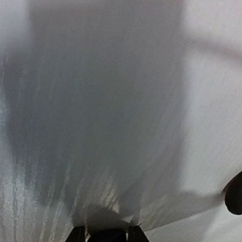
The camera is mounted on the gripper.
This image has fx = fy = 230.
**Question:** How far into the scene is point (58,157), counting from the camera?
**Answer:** 6.5 centimeters

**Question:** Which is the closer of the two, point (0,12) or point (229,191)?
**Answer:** point (0,12)

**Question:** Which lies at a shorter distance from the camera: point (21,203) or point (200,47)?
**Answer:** point (200,47)

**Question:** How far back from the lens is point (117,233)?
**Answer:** 9.0 centimeters

